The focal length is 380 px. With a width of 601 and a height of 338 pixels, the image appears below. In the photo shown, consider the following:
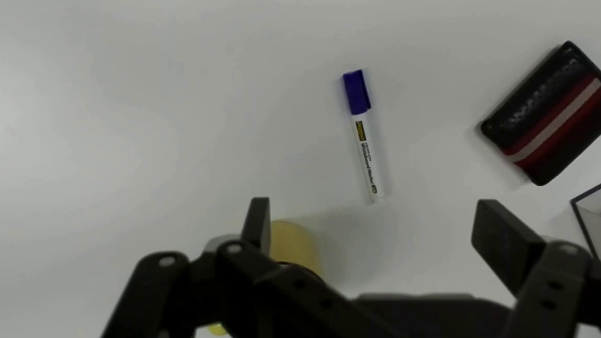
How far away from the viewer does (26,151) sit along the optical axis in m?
0.356

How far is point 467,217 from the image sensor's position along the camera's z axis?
406 mm

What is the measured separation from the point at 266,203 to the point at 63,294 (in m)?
0.373

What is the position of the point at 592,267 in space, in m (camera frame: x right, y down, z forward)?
(0.086, 0.029, 0.111)

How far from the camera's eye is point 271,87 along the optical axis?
1.146 feet

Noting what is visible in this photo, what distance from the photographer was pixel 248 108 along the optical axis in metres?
0.355

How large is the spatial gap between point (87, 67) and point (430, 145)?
32.5 centimetres

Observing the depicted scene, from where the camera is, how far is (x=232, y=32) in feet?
1.089

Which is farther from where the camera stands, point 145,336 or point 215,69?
point 215,69

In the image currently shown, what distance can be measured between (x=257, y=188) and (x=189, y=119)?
0.093 meters

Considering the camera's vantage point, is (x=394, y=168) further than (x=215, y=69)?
Yes

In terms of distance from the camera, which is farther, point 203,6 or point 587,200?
point 587,200

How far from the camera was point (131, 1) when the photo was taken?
31.9 centimetres

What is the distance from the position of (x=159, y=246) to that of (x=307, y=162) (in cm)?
17.8

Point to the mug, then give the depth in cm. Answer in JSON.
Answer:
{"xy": [295, 242], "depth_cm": 35.6}

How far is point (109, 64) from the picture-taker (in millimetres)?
335

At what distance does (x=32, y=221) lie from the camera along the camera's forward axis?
380mm

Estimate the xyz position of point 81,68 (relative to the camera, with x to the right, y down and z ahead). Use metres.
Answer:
(-0.192, -0.089, 0.335)
